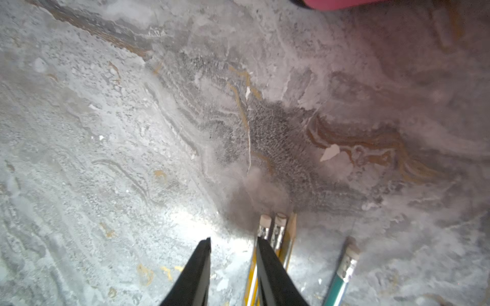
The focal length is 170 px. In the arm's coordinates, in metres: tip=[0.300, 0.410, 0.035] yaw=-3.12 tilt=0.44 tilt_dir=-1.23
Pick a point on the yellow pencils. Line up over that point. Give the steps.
Yellow pencils: pixel (278, 233)
Spot straight below the gripper: (241, 228)
Error right in the picture ≈ 0.025 m
Error up in the picture ≈ -0.001 m
Picture right, in the arm's axes = (cos(yaw), sin(yaw)) = (cos(-3.12), sin(-3.12)) = (-1.000, -0.022)
Picture up, in the arm's axes = (-sin(yaw), cos(yaw)) = (0.022, -1.000)
Move = error right · picture right + error up · picture up = 0.025 · (-1.000, -0.022) + (-0.001) · (0.022, -1.000) = (-0.025, 0.000) m
Goal = tip + move = (0.300, 0.410) + (-0.025, 0.000) = (0.275, 0.410) m
Distance to move = √((-0.025)² + 0.000²) = 0.025 m
Lined up before moving (within 0.02 m)? 0.025 ≥ 0.02, so no
